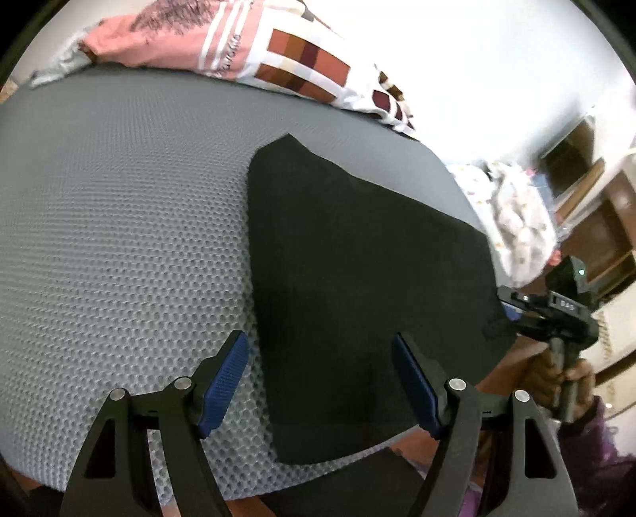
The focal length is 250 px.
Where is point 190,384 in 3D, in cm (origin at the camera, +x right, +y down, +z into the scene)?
(-4.3, 3.9, 6.7)

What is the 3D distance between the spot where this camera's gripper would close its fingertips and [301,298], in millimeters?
29

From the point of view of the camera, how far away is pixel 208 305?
140 millimetres

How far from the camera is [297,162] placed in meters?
0.207

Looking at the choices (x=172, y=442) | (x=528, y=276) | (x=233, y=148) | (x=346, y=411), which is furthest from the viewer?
(x=528, y=276)

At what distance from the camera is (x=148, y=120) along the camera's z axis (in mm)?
181

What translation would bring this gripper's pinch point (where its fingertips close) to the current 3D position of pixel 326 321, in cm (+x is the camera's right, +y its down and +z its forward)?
(0.5, -0.2, 1.9)

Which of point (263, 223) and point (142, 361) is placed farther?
point (263, 223)

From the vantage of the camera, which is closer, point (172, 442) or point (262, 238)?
point (172, 442)

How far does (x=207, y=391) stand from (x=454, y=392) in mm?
81

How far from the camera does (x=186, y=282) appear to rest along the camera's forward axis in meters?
0.140

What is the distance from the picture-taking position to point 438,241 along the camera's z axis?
0.237 m

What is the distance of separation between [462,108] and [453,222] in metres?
0.680

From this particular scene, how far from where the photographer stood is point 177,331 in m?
0.123

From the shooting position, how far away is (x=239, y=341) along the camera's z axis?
0.098m

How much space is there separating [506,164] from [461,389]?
134.7cm

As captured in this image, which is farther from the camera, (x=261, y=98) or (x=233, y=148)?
(x=261, y=98)

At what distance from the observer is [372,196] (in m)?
0.228

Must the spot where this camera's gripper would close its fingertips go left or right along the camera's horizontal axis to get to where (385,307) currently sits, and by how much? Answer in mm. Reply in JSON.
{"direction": "right", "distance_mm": 49}

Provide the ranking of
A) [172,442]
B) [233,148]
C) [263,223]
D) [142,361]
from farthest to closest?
[233,148] > [263,223] > [142,361] > [172,442]

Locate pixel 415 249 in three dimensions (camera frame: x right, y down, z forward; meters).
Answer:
(0.091, -0.019, 0.219)

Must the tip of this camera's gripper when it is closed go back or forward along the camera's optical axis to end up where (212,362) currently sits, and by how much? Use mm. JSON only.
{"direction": "back", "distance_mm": 50}

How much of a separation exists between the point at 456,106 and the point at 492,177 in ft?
1.344

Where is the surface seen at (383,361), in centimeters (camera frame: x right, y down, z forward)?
(4.3, 6.1, 15.0)

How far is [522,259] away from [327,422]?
0.946m

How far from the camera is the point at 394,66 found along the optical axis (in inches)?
18.11

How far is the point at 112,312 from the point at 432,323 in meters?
0.235
